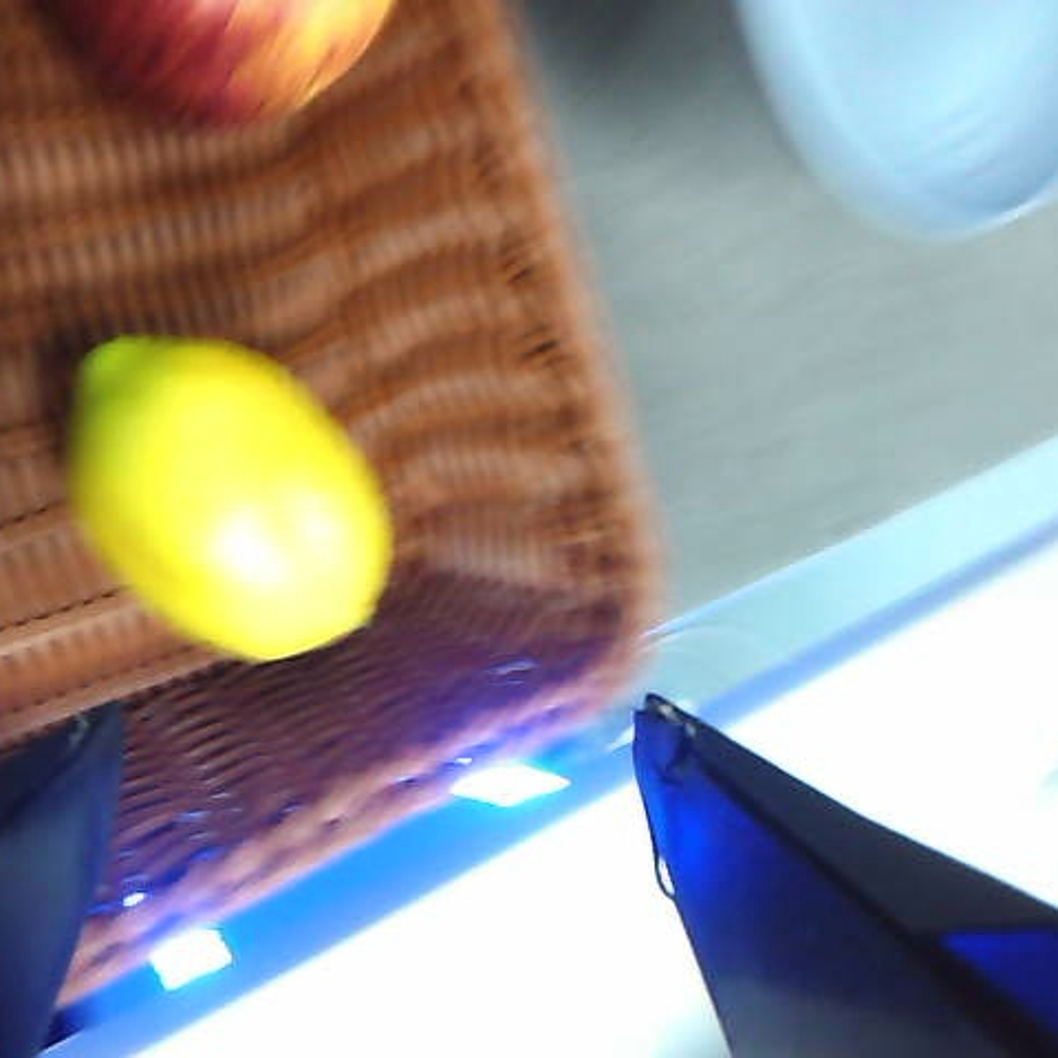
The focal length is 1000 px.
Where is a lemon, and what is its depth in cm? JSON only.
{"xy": [225, 497], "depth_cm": 20.5}
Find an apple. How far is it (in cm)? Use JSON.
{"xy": [212, 60], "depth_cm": 20.0}
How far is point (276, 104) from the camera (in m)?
0.215
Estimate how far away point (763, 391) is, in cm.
35.9
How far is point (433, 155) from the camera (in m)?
0.246
